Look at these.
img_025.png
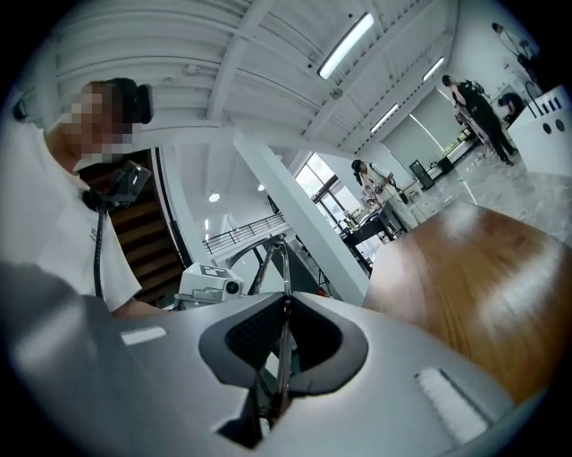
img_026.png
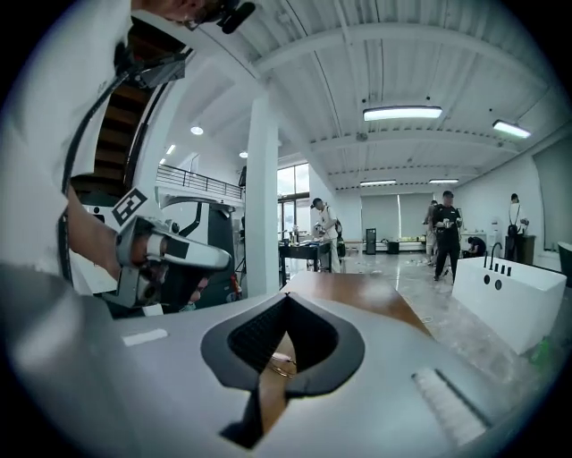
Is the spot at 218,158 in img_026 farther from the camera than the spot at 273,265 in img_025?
yes
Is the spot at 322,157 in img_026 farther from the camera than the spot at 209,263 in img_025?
yes
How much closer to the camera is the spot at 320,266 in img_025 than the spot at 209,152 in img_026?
14.9ft
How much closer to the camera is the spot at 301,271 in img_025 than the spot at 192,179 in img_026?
13.7ft
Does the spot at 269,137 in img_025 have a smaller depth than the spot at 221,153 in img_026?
yes
